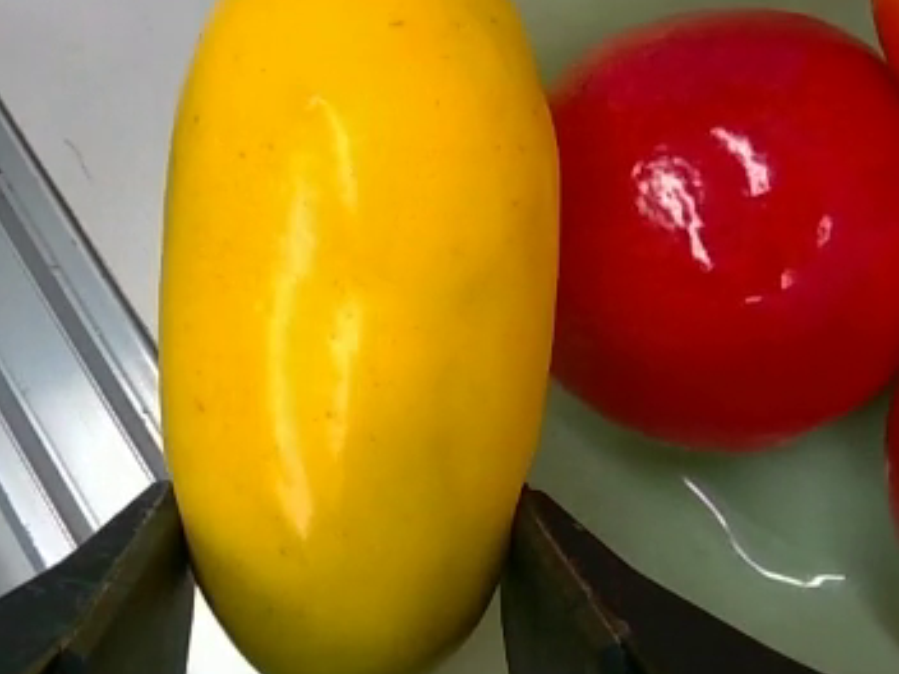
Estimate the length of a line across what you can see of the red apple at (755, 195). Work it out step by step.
Actual size ≈ 7.0 cm
Opposite edges: (754, 11), (758, 445)
Size in the image = √((758 − 754)² + (445 − 11)²) = 434 px
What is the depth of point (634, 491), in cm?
19.9
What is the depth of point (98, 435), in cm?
26.6
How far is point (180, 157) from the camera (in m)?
0.126
